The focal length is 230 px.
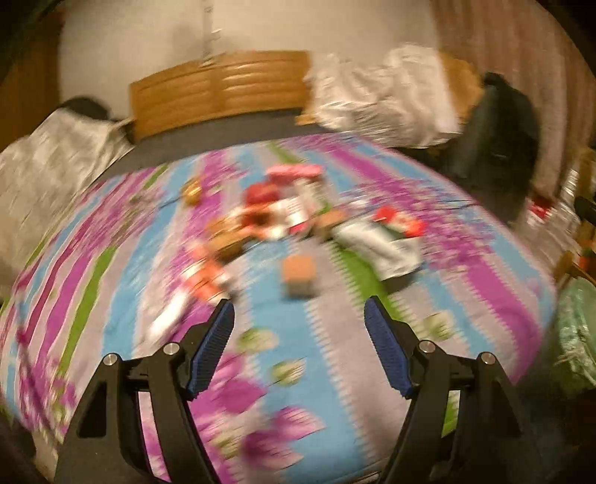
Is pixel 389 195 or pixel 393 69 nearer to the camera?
pixel 389 195

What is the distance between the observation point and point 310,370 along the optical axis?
0.646 feet

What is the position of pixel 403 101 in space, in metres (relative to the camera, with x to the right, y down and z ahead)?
(0.660, -0.923, 1.136)

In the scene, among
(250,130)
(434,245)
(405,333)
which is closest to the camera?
(405,333)

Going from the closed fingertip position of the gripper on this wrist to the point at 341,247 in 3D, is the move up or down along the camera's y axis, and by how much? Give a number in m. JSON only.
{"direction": "up", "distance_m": 0.033}

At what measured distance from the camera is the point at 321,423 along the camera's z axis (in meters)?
0.153

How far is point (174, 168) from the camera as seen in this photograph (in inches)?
27.38

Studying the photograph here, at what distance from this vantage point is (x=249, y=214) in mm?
342

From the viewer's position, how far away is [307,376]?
0.192 m

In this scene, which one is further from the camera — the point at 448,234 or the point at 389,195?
the point at 389,195

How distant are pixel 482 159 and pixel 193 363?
4.625 feet

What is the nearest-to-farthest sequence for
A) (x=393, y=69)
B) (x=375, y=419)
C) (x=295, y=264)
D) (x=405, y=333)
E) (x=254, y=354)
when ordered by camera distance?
(x=405, y=333), (x=375, y=419), (x=254, y=354), (x=295, y=264), (x=393, y=69)

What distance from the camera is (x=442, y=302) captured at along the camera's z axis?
246 mm

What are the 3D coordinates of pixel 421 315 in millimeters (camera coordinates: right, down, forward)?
(145, 83, 236)

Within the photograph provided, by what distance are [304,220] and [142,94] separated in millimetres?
1869

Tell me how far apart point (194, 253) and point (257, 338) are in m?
0.130

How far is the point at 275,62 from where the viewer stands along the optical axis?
1323mm

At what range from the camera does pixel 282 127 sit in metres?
1.084

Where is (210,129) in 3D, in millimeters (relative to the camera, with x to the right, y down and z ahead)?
(-548, -712, 1183)

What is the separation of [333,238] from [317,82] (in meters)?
1.365

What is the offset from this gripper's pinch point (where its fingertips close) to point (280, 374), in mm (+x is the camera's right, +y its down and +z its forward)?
(-18, 89, 63)

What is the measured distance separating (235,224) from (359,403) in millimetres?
293

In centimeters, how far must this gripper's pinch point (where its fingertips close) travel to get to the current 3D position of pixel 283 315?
13.3

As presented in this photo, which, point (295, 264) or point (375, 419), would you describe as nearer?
point (375, 419)

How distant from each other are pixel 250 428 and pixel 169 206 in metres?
0.499

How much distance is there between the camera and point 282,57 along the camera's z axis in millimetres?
1308

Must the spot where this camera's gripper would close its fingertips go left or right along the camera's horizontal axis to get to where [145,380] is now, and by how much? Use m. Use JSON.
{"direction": "left", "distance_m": 0.055}
